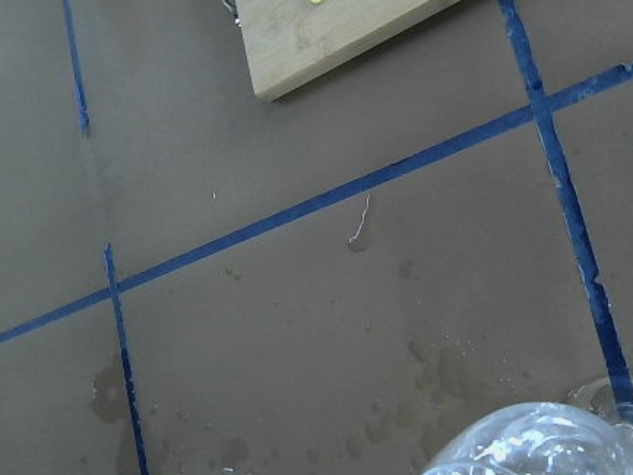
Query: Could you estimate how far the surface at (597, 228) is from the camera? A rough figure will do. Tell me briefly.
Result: The distance from the camera to the surface at (597, 228) is 0.36 m.
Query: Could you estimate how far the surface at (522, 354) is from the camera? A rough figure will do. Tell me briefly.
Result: The distance from the camera to the surface at (522, 354) is 0.38 m.
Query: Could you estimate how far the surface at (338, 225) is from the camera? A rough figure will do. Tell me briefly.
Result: The distance from the camera to the surface at (338, 225) is 0.47 m.
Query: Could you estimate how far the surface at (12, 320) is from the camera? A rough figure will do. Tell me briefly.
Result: The distance from the camera to the surface at (12, 320) is 0.71 m.
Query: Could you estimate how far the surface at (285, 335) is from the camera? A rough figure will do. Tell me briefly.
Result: The distance from the camera to the surface at (285, 335) is 0.49 m.
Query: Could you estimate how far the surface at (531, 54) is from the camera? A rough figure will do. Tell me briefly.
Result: The distance from the camera to the surface at (531, 54) is 0.39 m.
